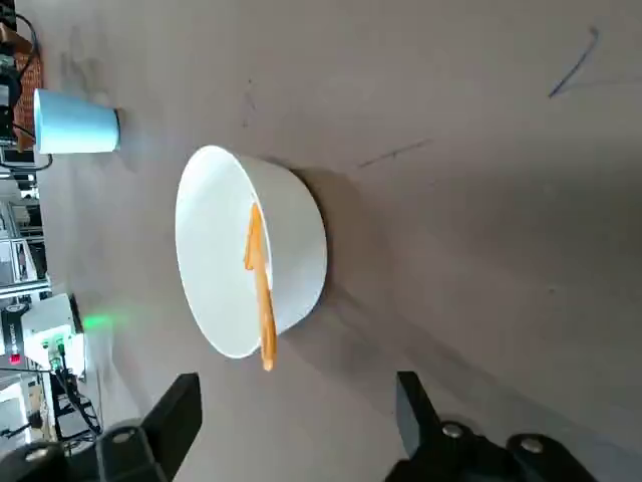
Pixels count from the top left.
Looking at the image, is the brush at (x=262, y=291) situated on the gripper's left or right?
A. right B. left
B
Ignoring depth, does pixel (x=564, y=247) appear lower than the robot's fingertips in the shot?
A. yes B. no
B
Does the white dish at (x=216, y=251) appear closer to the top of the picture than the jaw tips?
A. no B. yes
B
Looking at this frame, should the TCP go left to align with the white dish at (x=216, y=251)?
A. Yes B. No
A
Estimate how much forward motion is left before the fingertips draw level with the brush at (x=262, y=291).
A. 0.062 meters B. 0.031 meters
B
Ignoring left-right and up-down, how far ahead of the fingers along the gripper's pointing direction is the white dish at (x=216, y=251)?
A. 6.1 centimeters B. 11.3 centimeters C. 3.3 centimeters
B
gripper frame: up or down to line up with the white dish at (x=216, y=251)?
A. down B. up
B
